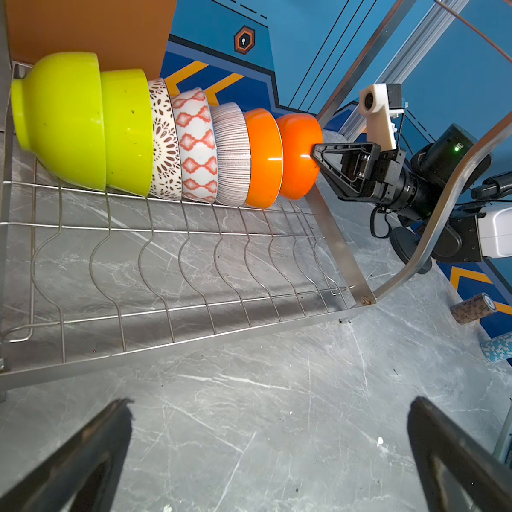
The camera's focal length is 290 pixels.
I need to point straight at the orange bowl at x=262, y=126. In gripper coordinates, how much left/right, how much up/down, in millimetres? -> Move 11 millimetres to the left and 59 millimetres up.
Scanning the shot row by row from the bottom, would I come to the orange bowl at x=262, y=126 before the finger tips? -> No.
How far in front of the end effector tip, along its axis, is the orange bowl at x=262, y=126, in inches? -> 11.0 inches.
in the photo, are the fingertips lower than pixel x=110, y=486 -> No.
